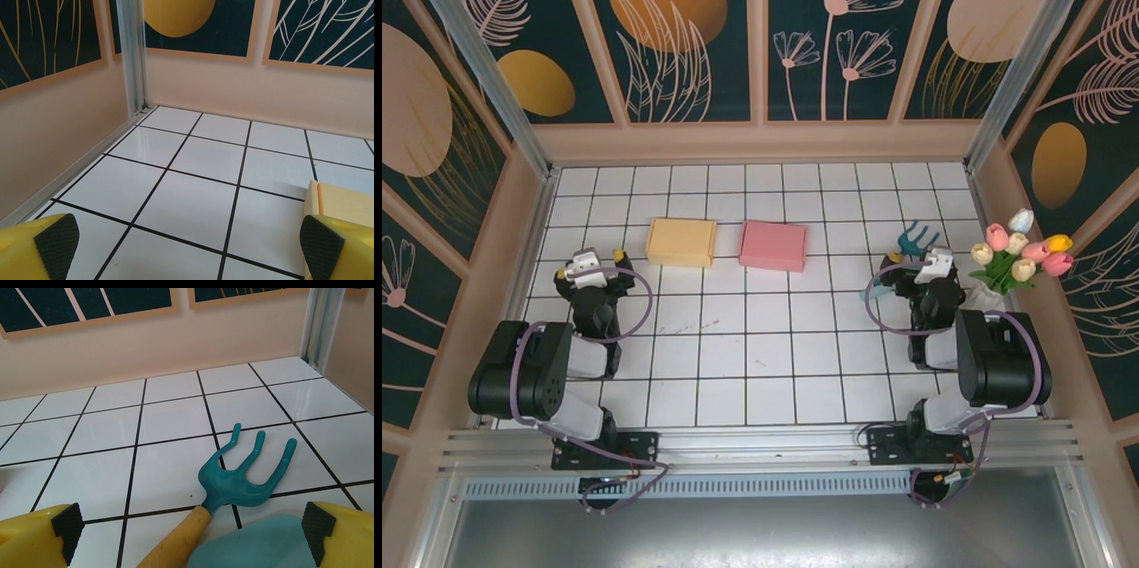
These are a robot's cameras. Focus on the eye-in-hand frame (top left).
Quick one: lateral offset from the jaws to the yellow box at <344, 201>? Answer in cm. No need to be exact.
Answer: My estimate is 15cm right.
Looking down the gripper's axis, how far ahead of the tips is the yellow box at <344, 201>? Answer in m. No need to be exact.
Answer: The yellow box at <344, 201> is 0.11m ahead.
